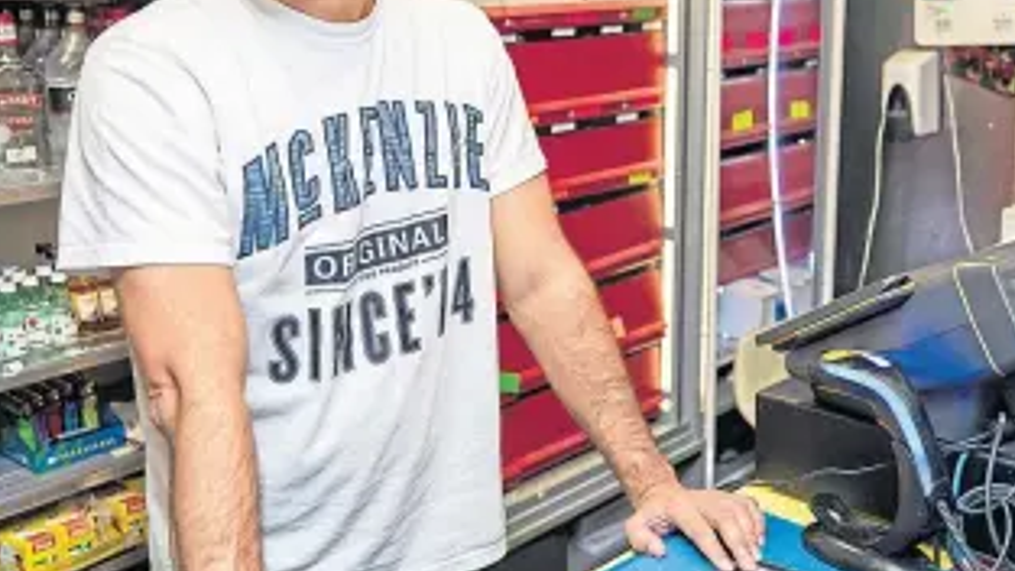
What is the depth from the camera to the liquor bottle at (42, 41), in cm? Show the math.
Edge pixels: (58, 4), (34, 69)
Physical span across the view ~ 11.1 cm
Span in the image = sqrt((58 - 34)**2 + (69 - 4)**2) = 69 px
Focal length ~ 1190 px
Depth = focal length * physical span / span in the image = 1190 * 11.1 / 69 = 191.4 cm
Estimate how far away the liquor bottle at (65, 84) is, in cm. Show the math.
Edge pixels: (85, 12), (51, 163)
Physical span across the view ~ 24.7 cm
Span in the image = sqrt((85 - 51)**2 + (163 - 12)**2) = 155 px
Depth = focal length * physical span / span in the image = 1190 * 24.7 / 155 = 189.6 cm
